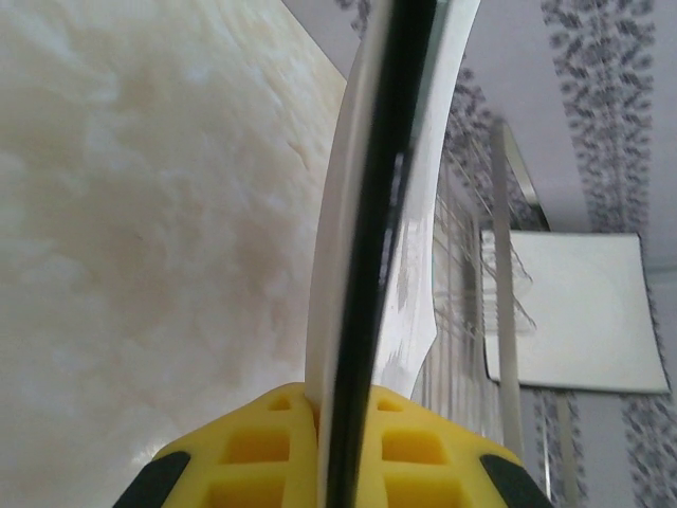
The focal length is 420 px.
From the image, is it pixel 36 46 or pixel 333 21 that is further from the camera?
pixel 333 21

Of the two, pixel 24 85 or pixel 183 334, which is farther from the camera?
pixel 183 334

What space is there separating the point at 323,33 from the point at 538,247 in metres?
0.431

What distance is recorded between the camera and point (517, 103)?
0.404 m

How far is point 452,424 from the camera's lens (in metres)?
0.074

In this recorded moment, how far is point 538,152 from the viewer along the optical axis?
471 millimetres

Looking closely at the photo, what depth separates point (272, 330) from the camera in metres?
0.266

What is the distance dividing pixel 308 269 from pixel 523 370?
0.374m

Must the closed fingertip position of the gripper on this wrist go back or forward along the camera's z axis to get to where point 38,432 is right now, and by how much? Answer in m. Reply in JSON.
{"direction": "forward", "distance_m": 0.061}

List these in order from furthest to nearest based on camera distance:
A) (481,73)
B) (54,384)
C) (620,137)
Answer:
(620,137)
(481,73)
(54,384)

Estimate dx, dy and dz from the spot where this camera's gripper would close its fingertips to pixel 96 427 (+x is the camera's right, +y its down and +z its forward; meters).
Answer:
(-0.099, 0.036, 0.078)

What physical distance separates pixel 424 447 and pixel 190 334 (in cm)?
17.0

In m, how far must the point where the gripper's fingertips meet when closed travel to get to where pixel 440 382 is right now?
0.428

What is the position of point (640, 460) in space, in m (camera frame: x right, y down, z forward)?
(0.480, 0.316, 0.639)

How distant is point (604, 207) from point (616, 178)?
0.248ft

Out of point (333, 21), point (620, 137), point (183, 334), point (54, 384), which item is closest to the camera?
point (54, 384)

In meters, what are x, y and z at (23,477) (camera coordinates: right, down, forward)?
(-0.112, 0.080, 0.149)

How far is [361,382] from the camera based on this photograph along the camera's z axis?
52 mm

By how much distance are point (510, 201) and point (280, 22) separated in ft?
1.310

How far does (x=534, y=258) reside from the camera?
59.2 cm

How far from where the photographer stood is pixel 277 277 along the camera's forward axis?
0.907 ft

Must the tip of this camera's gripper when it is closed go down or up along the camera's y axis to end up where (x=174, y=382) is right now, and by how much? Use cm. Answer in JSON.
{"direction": "down", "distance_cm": 2.7}

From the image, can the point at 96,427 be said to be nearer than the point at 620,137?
Yes

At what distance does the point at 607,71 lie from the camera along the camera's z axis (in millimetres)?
360

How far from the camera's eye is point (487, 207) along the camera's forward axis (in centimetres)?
58.5

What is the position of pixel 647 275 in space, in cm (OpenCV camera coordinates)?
(54.3, 3.1, 70.6)

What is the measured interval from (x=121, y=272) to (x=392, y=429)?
161mm
